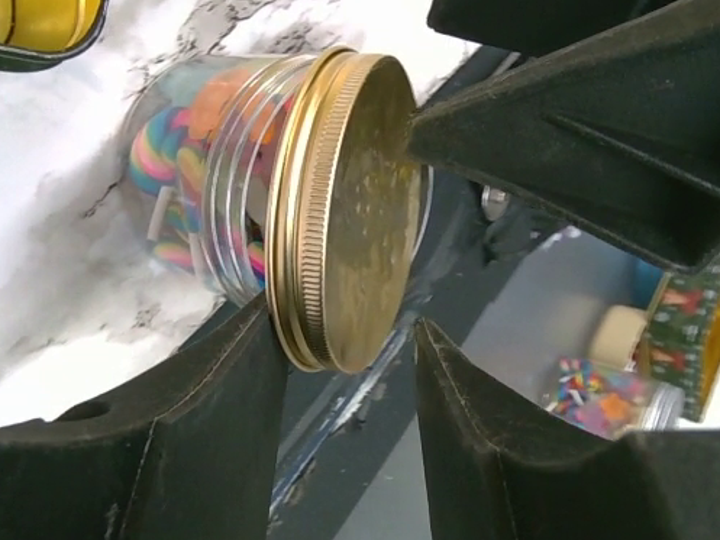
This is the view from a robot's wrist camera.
estimated depth of point (x=541, y=403): 52cm.
point (x=645, y=132)/point (x=60, y=248) farther from lens: Point (x=60, y=248).
distance camera to point (x=672, y=311): 56cm.
